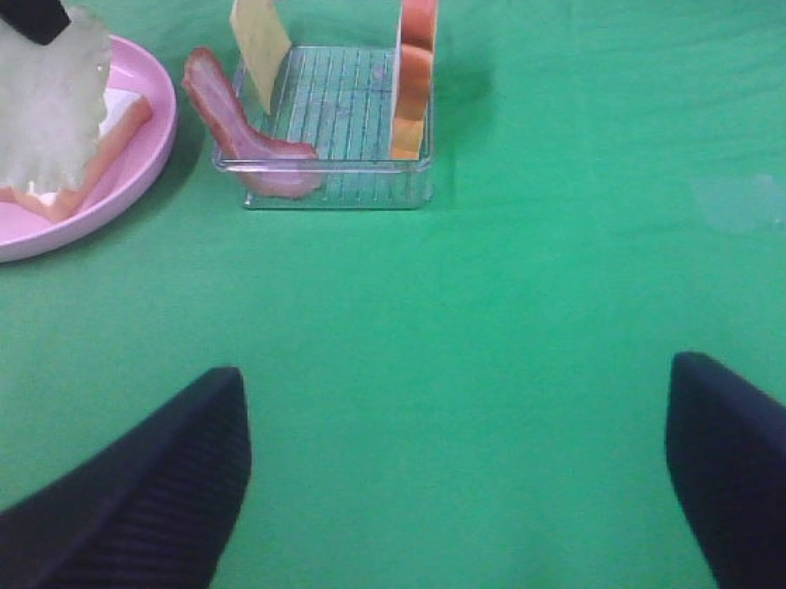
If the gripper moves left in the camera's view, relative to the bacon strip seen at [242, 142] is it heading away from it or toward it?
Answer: toward it
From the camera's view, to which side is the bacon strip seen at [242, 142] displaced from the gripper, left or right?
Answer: left
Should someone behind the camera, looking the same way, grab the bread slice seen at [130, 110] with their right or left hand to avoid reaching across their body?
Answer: left
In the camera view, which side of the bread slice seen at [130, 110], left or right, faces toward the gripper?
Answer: right
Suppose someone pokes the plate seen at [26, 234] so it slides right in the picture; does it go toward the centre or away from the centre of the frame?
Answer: toward the centre
